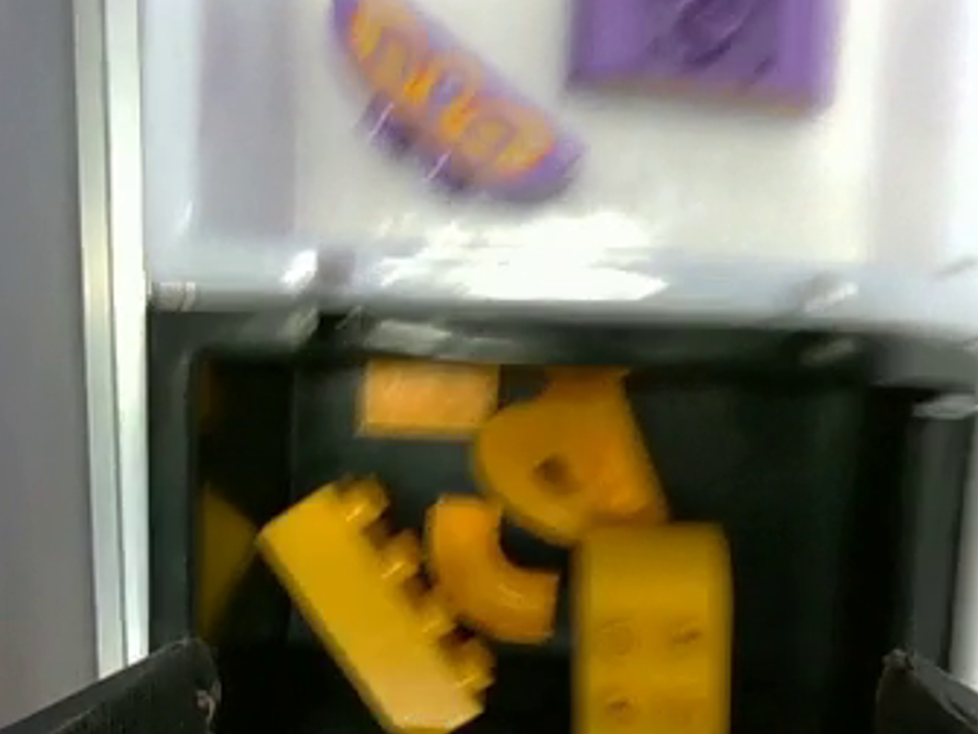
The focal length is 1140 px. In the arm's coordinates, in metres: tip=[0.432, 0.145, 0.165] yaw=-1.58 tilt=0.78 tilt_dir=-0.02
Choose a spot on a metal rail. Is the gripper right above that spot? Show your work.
Metal rail: pixel (106, 237)
Where the gripper would land: (565, 554)
Gap right in the image ≈ -0.116 m
Gap up in the image ≈ 0.077 m
Image right, in the arm's axes = (cos(yaw), sin(yaw)) = (cos(-1.58), sin(-1.58)) = (-0.009, -1.000)
Image up, in the arm's axes = (-sin(yaw), cos(yaw)) = (1.000, -0.009)
Move = gap right · image right + gap up · image up = -0.116 · (-0.009, -1.000) + 0.077 · (1.000, -0.009) = (0.078, 0.115) m
Target = tip + move = (0.432, 0.145) + (0.078, 0.115) = (0.510, 0.260) m
Distance to move = √(0.078² + 0.115²) = 0.139 m
Lined up (within 0.02 m)? 0.139 ≥ 0.02, so no
